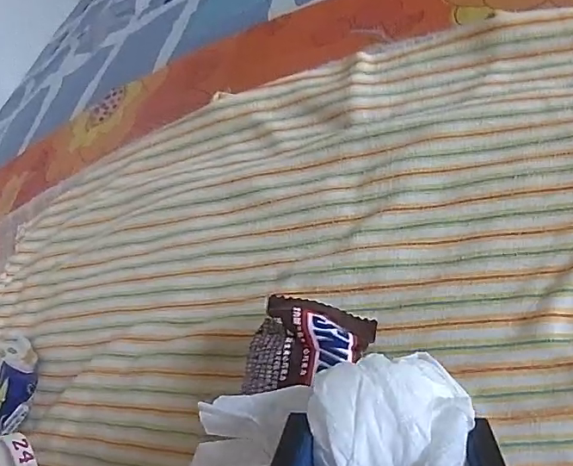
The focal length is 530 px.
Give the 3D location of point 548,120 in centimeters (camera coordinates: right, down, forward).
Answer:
(10.9, -5.1, 20.2)

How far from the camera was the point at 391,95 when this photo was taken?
0.843ft

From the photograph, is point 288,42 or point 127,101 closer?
point 288,42

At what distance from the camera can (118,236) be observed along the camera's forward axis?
1.028 ft

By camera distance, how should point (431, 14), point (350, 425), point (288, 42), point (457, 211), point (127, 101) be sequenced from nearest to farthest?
point (350, 425) → point (457, 211) → point (431, 14) → point (288, 42) → point (127, 101)

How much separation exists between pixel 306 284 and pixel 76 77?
646 mm

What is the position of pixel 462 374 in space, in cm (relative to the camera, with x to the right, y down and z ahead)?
(5.8, 4.7, 16.5)

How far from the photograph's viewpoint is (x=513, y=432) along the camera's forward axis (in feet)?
0.477

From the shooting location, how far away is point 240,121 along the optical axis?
0.308 metres

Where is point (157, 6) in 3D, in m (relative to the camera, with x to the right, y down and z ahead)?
(-0.191, -0.320, 0.689)

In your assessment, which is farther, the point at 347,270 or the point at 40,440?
the point at 40,440

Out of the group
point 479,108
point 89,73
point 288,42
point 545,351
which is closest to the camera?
point 545,351

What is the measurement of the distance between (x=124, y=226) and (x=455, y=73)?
20.7cm

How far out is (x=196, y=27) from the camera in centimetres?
54.9

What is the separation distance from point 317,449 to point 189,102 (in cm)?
33.6

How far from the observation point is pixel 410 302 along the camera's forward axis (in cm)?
19.0

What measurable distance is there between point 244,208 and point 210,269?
0.036 metres

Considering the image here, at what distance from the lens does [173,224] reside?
29.1 cm

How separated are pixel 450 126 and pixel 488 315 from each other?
9.5 cm

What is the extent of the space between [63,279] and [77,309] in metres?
0.036

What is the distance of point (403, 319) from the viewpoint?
0.617 ft

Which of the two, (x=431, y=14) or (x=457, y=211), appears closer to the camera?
(x=457, y=211)

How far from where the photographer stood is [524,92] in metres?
0.216
